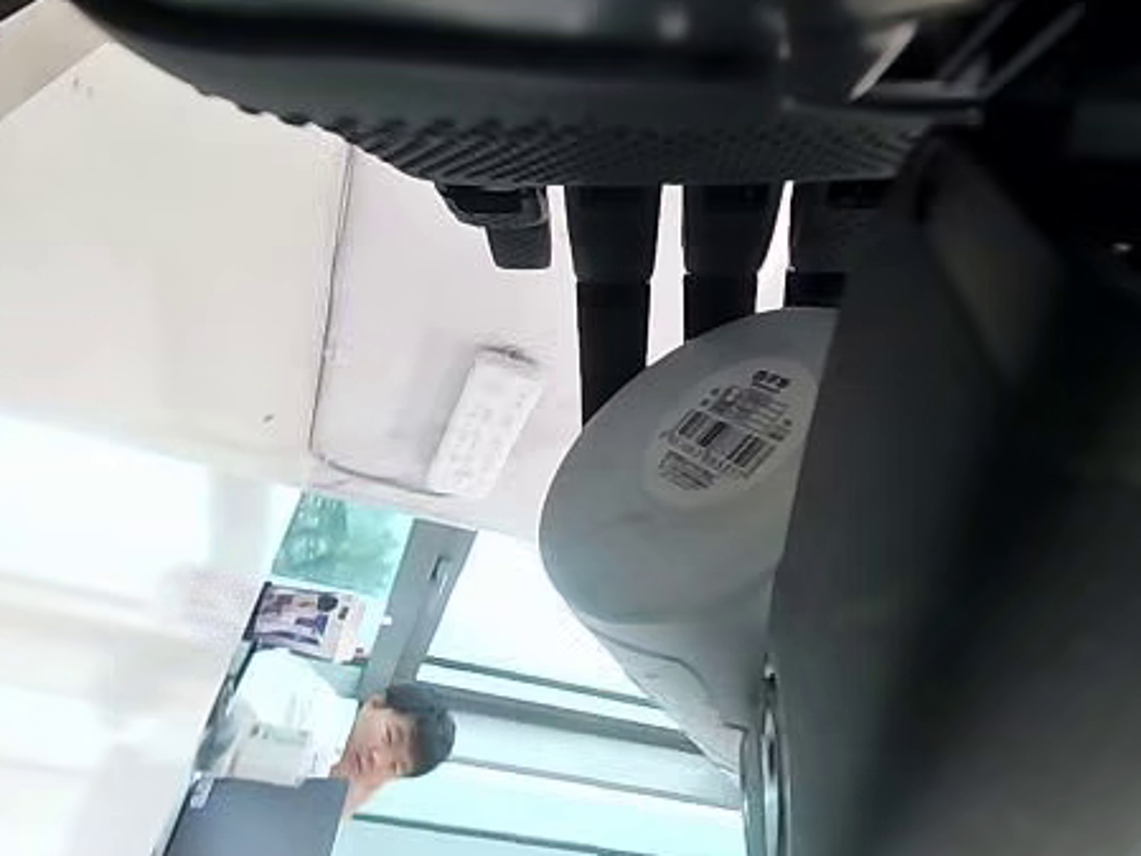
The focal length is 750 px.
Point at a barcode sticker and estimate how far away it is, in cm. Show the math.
Position in the image: (745, 417)
Edges: (654, 494), (807, 369)
Apparent size = √((807 − 654)² + (494 − 369)²) = 198 px
Real size ≈ 3.2 cm
Distance from the camera = focal length × real size ÷ apparent size = 750 × 3.2 ÷ 198 = 12.1 cm
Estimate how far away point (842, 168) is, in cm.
7.5
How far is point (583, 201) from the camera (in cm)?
13.0
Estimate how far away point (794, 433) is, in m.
0.11
